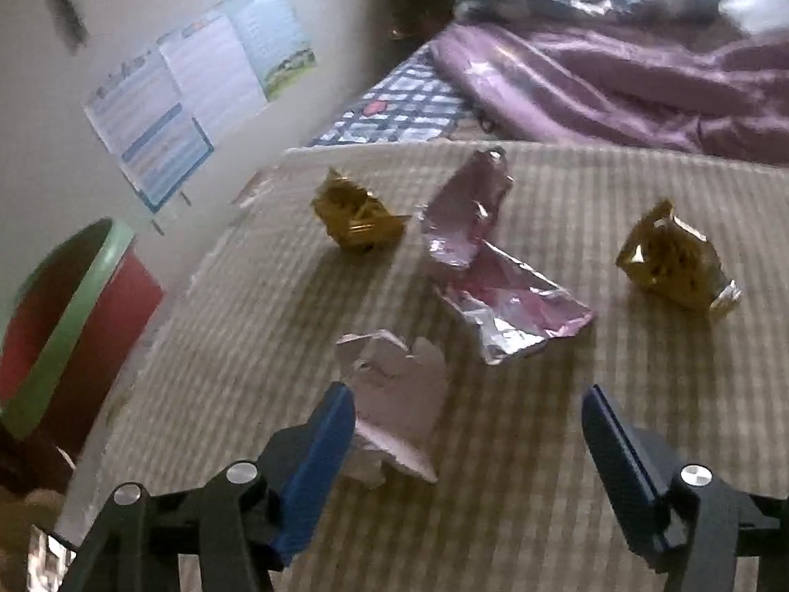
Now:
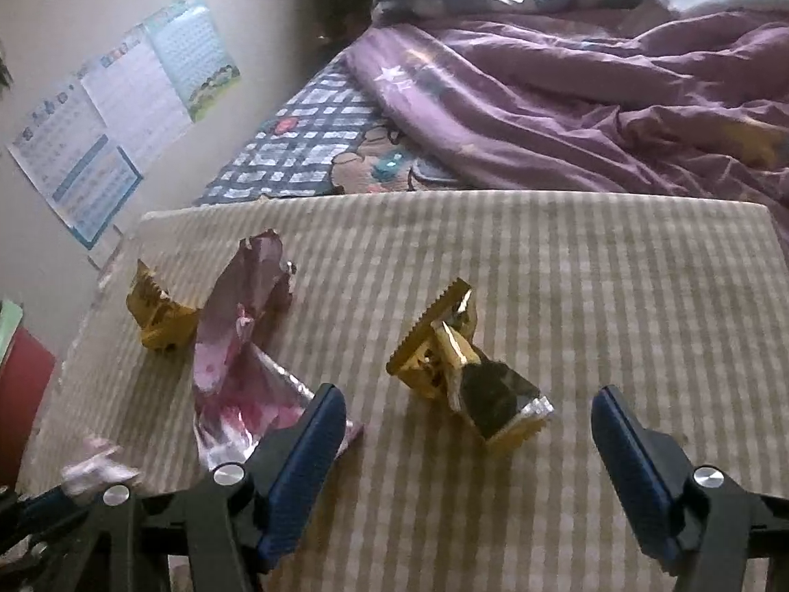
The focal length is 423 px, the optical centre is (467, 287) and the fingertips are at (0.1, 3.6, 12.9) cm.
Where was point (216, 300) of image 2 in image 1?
[439, 201]
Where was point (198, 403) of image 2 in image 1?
[441, 280]
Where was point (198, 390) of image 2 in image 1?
[445, 266]
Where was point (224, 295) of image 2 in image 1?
[450, 196]
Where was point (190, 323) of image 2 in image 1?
[390, 228]
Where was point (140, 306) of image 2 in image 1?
[331, 209]
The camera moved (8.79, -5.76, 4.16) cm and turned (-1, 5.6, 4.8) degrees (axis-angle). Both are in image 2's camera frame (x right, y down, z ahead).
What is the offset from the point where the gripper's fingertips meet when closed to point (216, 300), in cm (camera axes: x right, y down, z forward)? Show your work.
Same point in image 1: (439, 201)
Lens distortion: too large to triangulate
Estimated depth: about 18.6 cm
Right of the camera: about -12.7 cm
Down from the camera: about 0.7 cm
Offset = (right, down, depth) - fingertips = (-12.7, 0.7, 18.6) - (0.1, 3.6, 12.9) = (-12.8, -2.9, 5.7) cm
If I closed now, would that point be between the fingertips? no
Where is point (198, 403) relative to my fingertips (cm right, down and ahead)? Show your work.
Same point in image 1: (441, 280)
Lens distortion: too large to triangulate
Estimated depth: about 15.5 cm
Right of the camera: about -12.0 cm
Down from the camera: about 5.2 cm
Offset = (right, down, depth) - fingertips = (-12.0, 5.2, 15.5) - (0.1, 3.6, 12.9) = (-12.1, 1.6, 2.6) cm
If I closed now, would that point be between the fingertips? no
